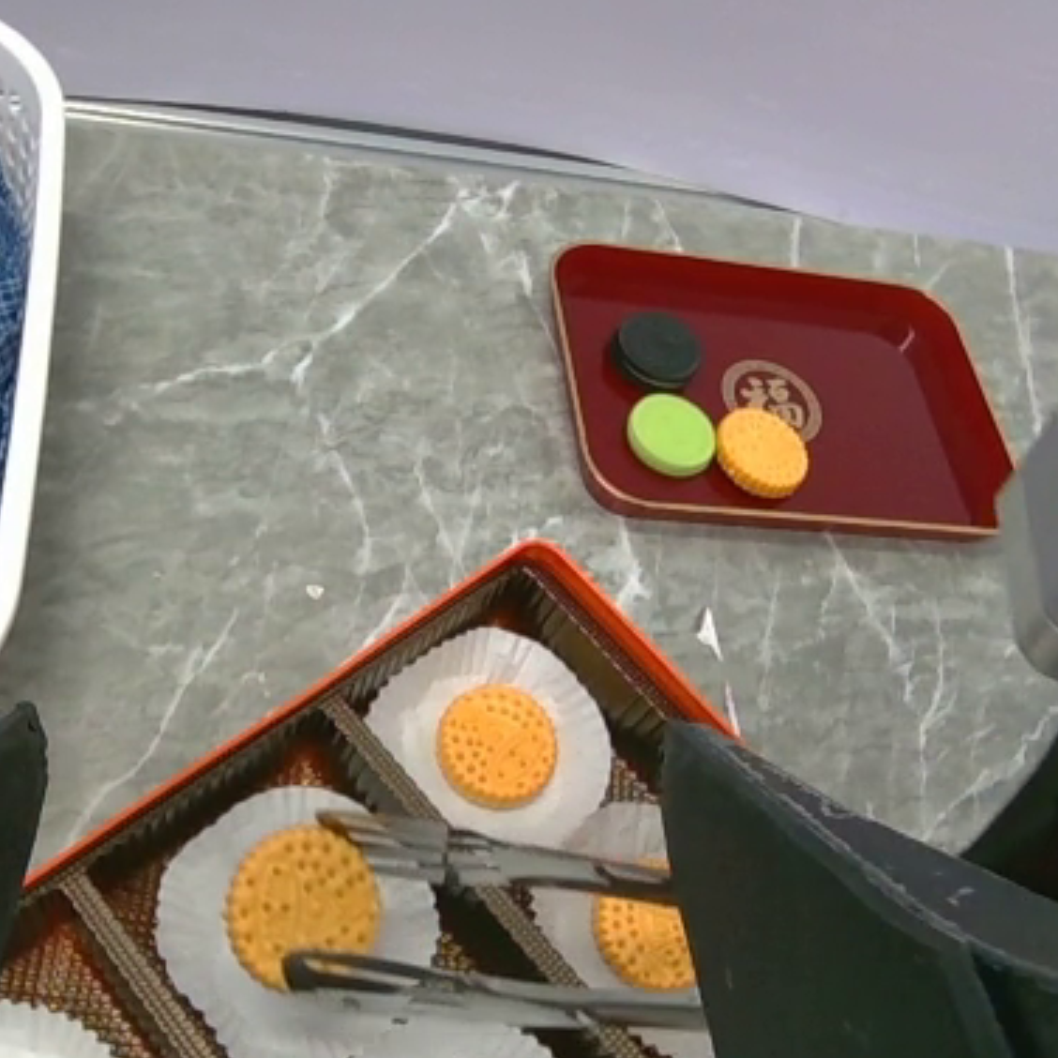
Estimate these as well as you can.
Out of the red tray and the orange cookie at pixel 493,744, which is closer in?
orange cookie
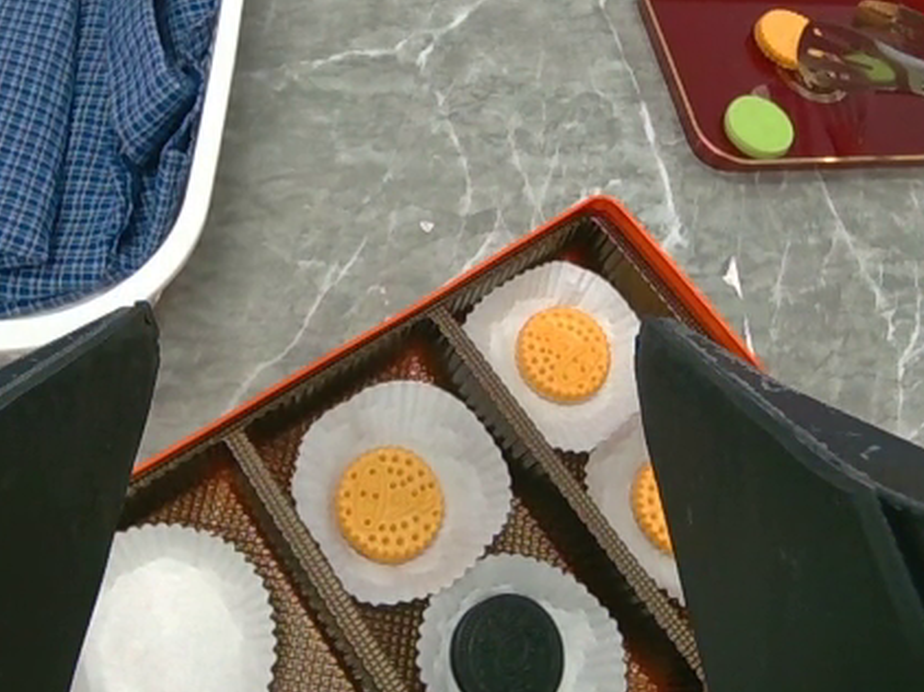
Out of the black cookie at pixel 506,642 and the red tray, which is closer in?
black cookie
